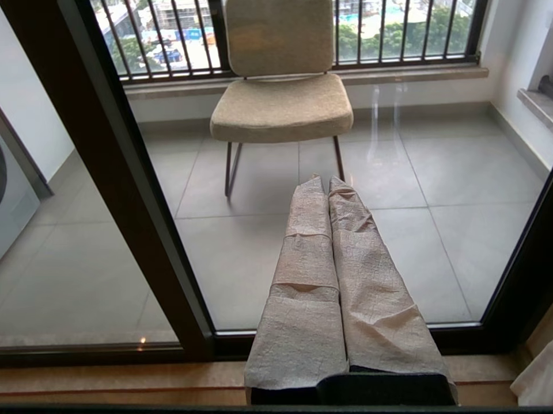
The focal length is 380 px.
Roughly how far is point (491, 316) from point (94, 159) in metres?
1.000

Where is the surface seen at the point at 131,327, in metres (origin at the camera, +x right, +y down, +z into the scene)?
(-0.418, 0.349, 1.087)

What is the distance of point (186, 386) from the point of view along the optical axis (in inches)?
42.93

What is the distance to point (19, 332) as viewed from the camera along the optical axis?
3.707 feet

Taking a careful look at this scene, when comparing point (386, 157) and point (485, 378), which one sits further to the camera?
point (386, 157)

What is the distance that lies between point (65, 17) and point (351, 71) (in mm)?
1525

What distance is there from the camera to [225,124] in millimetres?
1430

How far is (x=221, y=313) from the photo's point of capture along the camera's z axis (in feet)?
4.033

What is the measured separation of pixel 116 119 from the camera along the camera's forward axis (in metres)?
0.640

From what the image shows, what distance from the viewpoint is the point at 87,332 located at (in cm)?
111.4

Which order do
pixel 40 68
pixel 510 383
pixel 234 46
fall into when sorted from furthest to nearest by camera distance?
pixel 234 46 > pixel 510 383 > pixel 40 68

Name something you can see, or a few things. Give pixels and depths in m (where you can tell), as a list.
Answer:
- stone sill [68, 374]: 1.131 m
- glass [413, 190]

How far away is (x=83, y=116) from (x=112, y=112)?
0.141ft

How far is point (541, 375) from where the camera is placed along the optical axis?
0.836 meters

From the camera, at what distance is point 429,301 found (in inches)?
44.55

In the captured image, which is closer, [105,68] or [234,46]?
[105,68]

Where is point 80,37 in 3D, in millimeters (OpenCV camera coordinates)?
(-283, -247, 556)

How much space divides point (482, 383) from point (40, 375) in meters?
1.286
